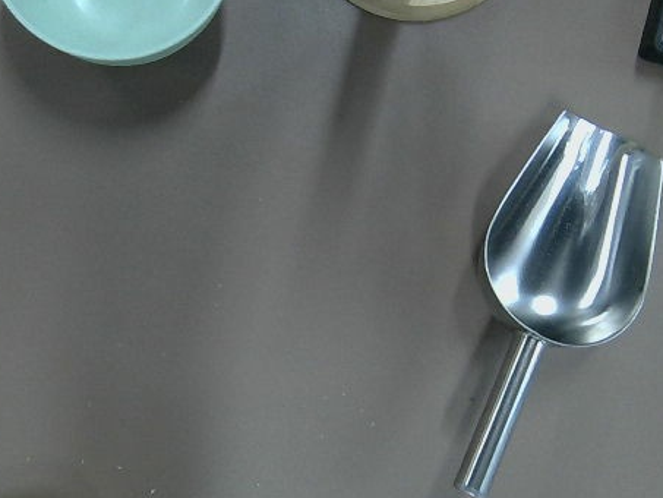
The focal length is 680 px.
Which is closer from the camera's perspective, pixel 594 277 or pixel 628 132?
pixel 594 277

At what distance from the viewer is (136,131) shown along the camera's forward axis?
1.354 feet

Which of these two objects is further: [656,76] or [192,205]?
[656,76]

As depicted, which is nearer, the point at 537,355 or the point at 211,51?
the point at 537,355

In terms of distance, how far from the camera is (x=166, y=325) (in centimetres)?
40.6

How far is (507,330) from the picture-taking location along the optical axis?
1.406 ft

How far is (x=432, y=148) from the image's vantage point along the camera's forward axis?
430mm

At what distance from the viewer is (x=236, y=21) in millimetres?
424

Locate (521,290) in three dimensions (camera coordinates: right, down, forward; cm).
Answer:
(10.9, 2.4, 39.7)

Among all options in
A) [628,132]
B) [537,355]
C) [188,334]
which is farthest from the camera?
[628,132]

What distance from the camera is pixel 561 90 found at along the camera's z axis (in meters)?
0.441

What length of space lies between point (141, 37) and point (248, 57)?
65mm

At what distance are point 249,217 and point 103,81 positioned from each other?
4.82 inches

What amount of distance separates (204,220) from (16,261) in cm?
11.6

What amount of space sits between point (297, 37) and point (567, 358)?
0.260 meters

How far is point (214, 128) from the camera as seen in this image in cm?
41.8

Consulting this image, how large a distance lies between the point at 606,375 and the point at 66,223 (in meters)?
0.347

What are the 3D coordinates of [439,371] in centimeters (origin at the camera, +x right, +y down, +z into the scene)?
(6.7, 7.6, 42.1)

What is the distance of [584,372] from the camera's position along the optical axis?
1.410 ft

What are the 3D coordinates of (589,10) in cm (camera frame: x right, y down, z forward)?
(16.1, -14.9, 44.6)

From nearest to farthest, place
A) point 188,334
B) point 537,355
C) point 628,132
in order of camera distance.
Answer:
point 537,355
point 188,334
point 628,132

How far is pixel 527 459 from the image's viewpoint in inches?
16.63

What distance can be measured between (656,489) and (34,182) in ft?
1.409
